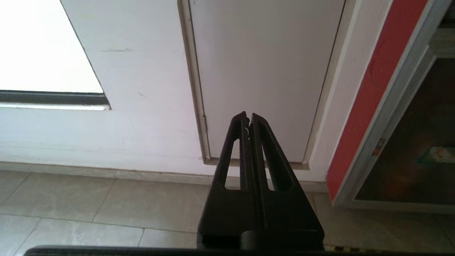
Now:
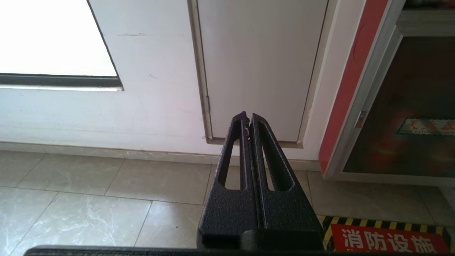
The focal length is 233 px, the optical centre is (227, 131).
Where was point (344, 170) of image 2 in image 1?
[356, 197]
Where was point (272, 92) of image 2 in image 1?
[276, 111]
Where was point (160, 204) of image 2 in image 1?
[153, 233]
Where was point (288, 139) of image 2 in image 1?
[292, 160]
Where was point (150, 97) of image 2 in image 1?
[140, 116]
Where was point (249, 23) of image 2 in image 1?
[251, 37]
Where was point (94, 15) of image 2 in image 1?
[73, 28]
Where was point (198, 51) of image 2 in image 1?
[193, 68]
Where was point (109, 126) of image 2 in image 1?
[97, 145]
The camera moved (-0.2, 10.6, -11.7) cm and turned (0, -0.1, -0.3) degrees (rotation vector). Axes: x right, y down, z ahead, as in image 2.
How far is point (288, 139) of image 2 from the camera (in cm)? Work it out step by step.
In image 1: (292, 160)
Lens distortion: small
Without the rotation = (292, 160) rotated by (0, 0.1, 0.3) degrees = (292, 160)
Parallax in y = 160 - 139 = 21 px
Pixels from centre = 160 - 131 = 29 px
Depth = (focal length * move down - pixels from centre * move ahead) / parallax = (233 * 10.6 - 29 * (-11.7)) / 21 = (2469.8 - (-339.3)) / 21 = 2809.1 / 21 = 133.8 cm
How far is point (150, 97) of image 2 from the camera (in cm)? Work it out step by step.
In image 1: (140, 116)
Lens distortion: small
Without the rotation = (140, 116) rotated by (0, 0.1, 0.3) degrees = (141, 116)
Parallax in y = 116 - 97 = 19 px
Pixels from centre = 116 - 131 = -15 px
Depth = (focal length * move down - pixels from centre * move ahead) / parallax = (233 * 10.6 - (-15) * (-11.7)) / 19 = (2469.8 - 175.5) / 19 = 2294.3 / 19 = 120.8 cm
